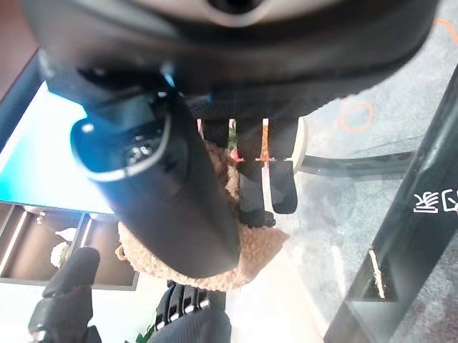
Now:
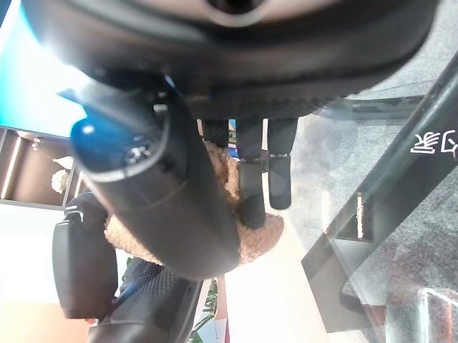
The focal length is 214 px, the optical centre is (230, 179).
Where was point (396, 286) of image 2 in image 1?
out of view
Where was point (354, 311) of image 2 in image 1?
out of view
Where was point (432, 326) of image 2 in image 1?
out of view
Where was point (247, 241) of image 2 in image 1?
moved
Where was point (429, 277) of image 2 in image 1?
out of view
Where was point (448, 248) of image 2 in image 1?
out of view
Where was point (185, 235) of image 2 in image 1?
on the gripper
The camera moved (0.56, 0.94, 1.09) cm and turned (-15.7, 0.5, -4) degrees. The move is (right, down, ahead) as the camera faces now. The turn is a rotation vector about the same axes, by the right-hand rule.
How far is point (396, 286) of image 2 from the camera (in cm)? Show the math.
Same point in image 1: out of view, so can't triangulate
Estimated depth ≈ 27.1 cm
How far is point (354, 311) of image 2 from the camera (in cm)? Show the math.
Same point in image 1: out of view, so can't triangulate
Estimated depth ≈ 31.2 cm
